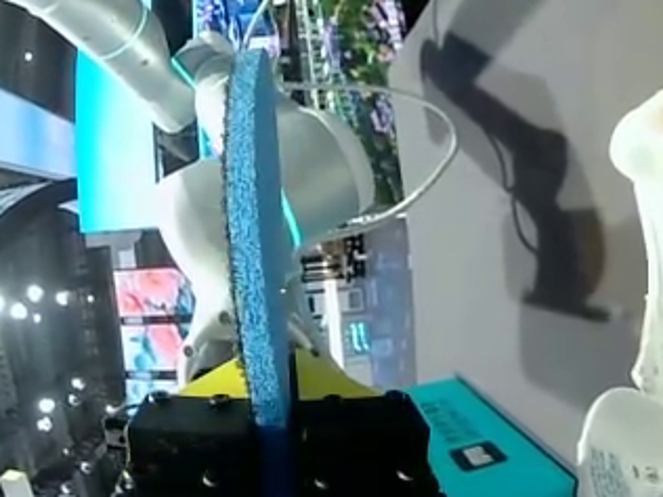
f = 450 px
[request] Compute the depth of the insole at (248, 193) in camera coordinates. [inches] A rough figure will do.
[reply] 3
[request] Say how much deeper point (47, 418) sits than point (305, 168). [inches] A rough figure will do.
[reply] 174
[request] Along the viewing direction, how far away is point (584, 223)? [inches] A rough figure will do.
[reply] 14
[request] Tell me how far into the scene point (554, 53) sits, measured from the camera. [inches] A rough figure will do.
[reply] 13
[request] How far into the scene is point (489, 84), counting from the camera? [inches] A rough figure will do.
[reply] 19
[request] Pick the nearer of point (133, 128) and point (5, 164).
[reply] point (133, 128)
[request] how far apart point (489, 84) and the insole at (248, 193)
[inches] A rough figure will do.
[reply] 19
